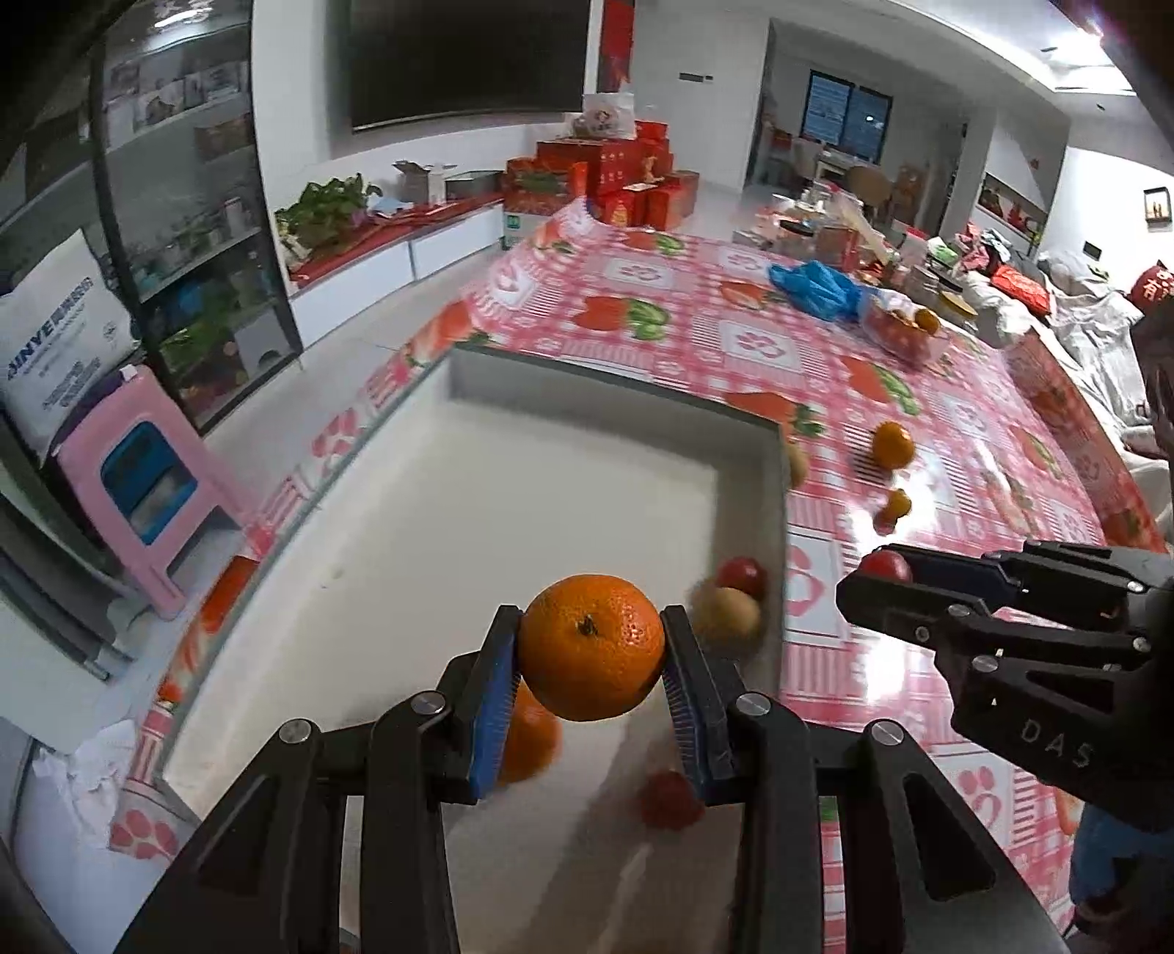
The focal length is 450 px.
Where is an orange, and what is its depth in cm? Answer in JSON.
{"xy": [588, 634], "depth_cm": 9.6}
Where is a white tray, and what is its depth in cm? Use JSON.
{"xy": [511, 475], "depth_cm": 24.4}
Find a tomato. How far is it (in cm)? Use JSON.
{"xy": [890, 564], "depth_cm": 13.1}
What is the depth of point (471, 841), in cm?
12.6
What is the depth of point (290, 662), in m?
0.161
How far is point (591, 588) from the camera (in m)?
0.105
